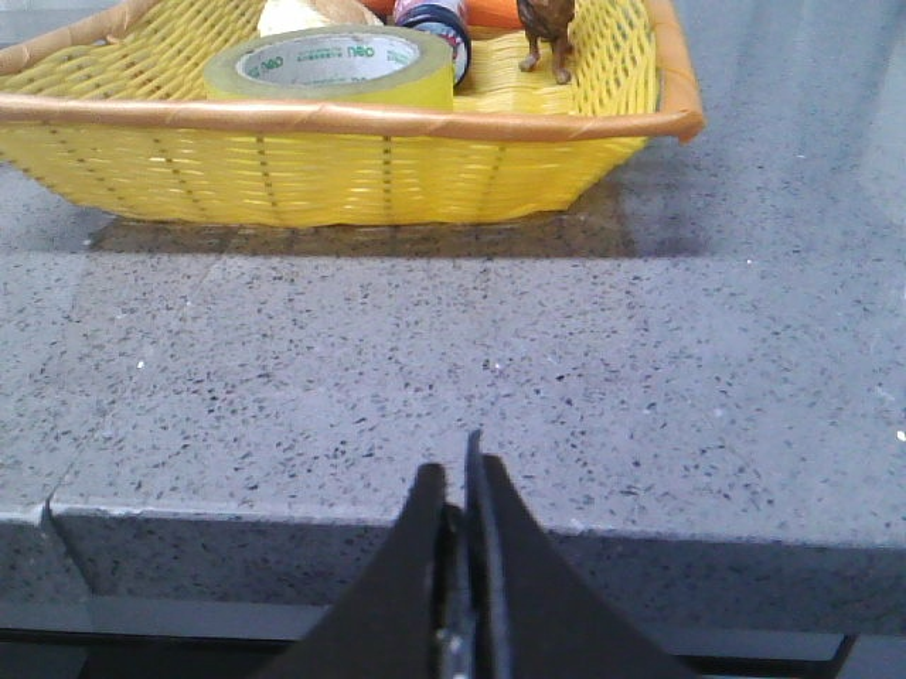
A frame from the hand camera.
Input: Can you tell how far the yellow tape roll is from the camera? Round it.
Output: 35 centimetres
